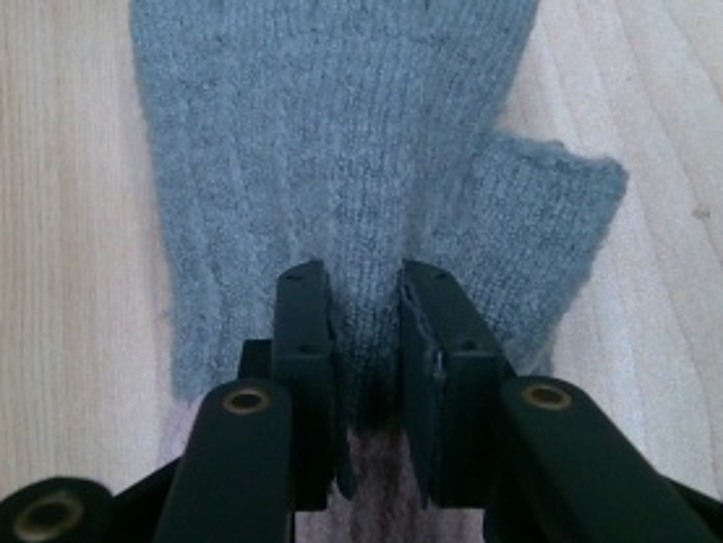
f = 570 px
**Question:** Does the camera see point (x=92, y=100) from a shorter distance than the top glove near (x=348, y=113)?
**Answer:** no

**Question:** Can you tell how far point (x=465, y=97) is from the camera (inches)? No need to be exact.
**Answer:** 4 inches

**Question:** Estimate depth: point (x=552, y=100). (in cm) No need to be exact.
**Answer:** 16 centimeters

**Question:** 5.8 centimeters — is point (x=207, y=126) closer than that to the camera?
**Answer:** no

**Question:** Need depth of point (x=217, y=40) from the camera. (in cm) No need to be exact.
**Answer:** 11 centimeters

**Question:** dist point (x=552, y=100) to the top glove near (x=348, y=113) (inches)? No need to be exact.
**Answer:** 3 inches

